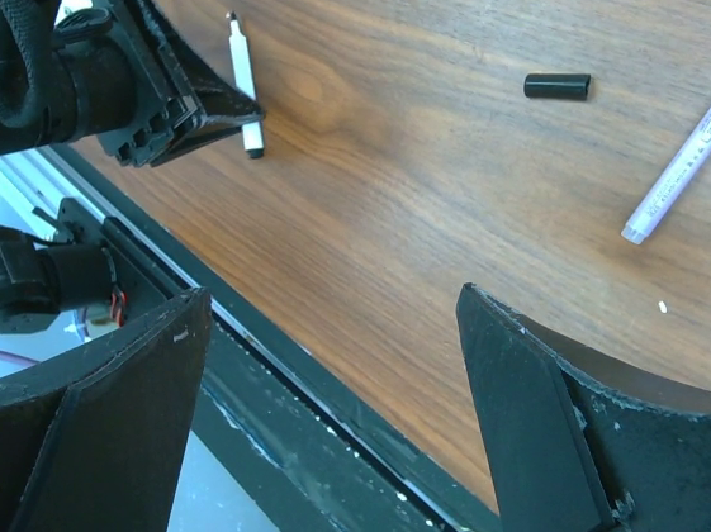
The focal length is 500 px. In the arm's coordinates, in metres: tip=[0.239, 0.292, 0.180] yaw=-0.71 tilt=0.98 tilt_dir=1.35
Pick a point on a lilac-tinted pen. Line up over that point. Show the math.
Lilac-tinted pen: pixel (682, 167)
Where the gripper would land: (500, 254)
Error right in the image ≈ 0.085 m
Error up in the image ≈ 0.045 m
Image right, in the arm's axes = (cos(yaw), sin(yaw)) = (cos(-0.71), sin(-0.71)) = (0.758, -0.652)
Image up, in the arm's axes = (-sin(yaw), cos(yaw)) = (0.652, 0.758)
Move = error right × image right + error up × image up = 0.085 × (0.758, -0.652) + 0.045 × (0.652, 0.758) = (0.094, -0.021) m
New position = tip + move = (0.239, 0.292) + (0.094, -0.021) = (0.333, 0.271) m
Distance to move = √(0.094² + (-0.021)²) = 0.096 m
Lined up to begin with (within 0.02 m)? 0.096 ≥ 0.02, so no
